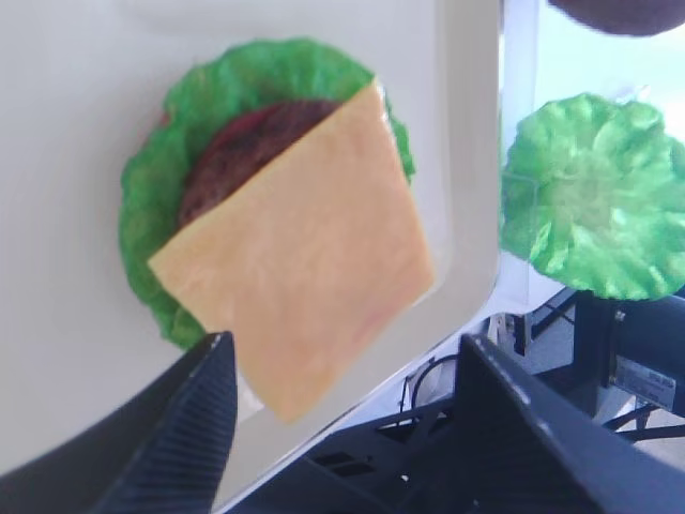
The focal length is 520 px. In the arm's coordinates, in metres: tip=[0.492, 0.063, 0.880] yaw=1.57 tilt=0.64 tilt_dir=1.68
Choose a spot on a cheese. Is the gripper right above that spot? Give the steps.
Cheese: at (305, 252)
Spot straight below the gripper: (250, 288)
Gap right in the image ≈ 0.019 m
Gap up in the image ≈ 0.008 m
Image right, in the arm's axes = (cos(yaw), sin(yaw)) = (cos(1.57), sin(1.57)) = (0.001, 1.000)
Image up, in the arm's axes = (-sin(yaw), cos(yaw)) = (-1.000, 0.001)
Move = gap right · image right + gap up · image up = 0.019 · (0.001, 1.000) + 0.008 · (-1.000, 0.001) = (-0.008, 0.019) m
Target = tip + move = (0.492, 0.063) + (-0.008, 0.019) = (0.484, 0.082) m
Distance to move = √((-0.008)² + 0.019²) = 0.021 m
Lined up (within 0.02 m)? 0.021 ≥ 0.02, so no
